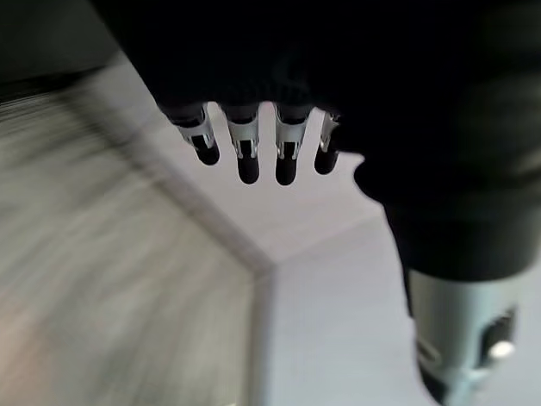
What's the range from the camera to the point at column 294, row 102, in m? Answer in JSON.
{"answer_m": 0.075}
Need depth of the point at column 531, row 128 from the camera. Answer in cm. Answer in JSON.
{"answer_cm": 4.6}
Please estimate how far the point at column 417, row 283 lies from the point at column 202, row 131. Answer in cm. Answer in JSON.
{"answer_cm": 14.0}
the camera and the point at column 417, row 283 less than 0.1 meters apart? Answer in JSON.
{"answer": true}
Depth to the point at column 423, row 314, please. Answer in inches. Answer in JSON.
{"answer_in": 3.1}
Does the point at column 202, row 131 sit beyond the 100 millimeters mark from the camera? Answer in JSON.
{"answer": true}
